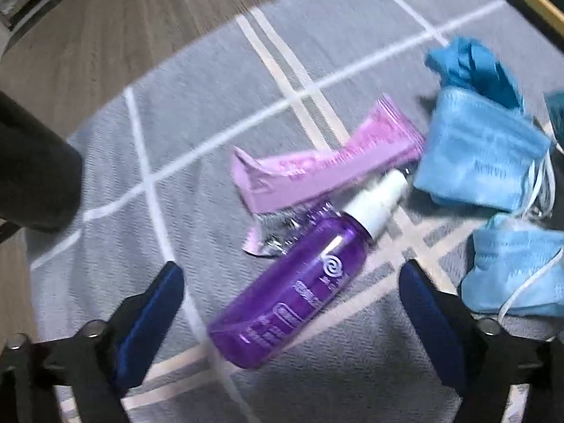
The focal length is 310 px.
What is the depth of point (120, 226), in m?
0.187
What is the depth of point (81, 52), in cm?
69.5
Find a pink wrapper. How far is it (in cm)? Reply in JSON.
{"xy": [388, 140], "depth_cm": 16.6}
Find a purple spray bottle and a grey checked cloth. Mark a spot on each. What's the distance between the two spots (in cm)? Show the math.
Purple spray bottle: at (266, 315), depth ≈ 12.9 cm
Grey checked cloth: at (343, 421), depth ≈ 12.7 cm
Offset across the image ≈ 7.8 cm
Depth offset = 12.9 - 12.7 = 0.2 cm
Straight-line distance = √(offset across the image² + depth offset²) = √(7.8² + 0.2²) = 7.8 cm
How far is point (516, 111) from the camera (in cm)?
13.2
